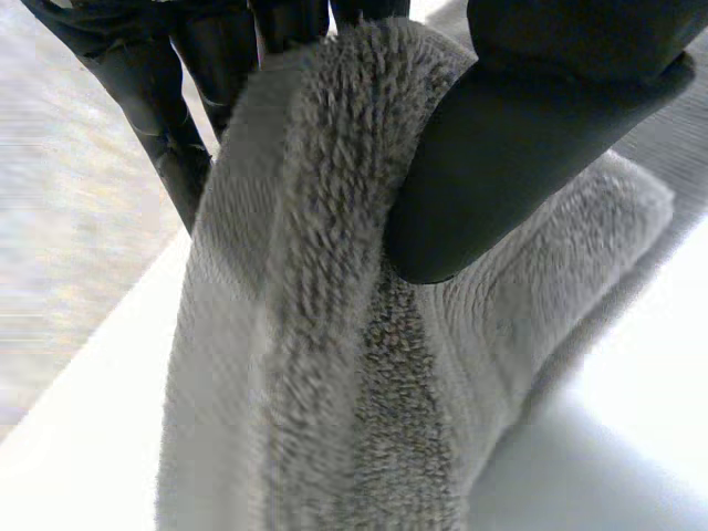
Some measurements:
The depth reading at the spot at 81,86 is 20.3 inches.
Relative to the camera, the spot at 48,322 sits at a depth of 21.9 inches.
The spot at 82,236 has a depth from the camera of 21.8 inches.
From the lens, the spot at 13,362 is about 21.5 inches away.
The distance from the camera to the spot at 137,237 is 23.3 inches.
